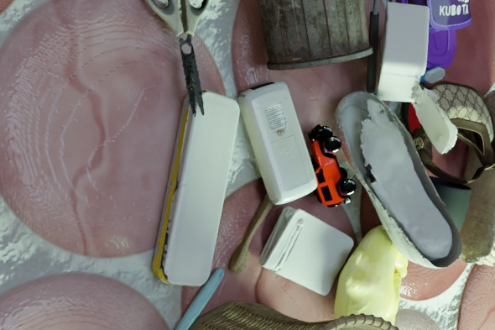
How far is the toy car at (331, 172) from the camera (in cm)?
93.3
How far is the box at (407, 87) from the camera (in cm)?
95.2
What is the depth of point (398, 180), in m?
0.94
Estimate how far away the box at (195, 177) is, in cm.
82.5
